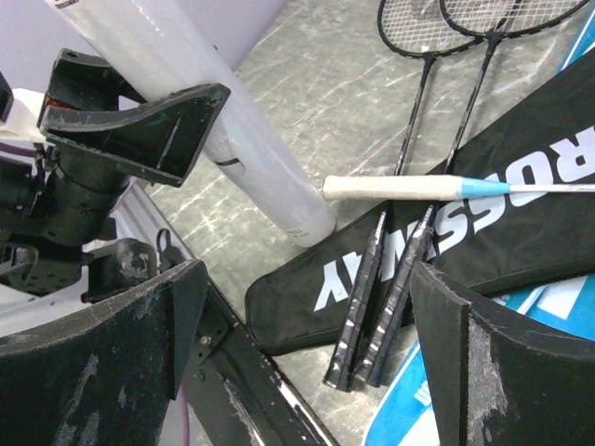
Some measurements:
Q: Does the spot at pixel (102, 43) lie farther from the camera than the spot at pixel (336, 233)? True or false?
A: false
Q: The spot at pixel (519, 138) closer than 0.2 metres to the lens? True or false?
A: false
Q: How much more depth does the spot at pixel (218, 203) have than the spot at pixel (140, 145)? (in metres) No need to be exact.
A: 0.34
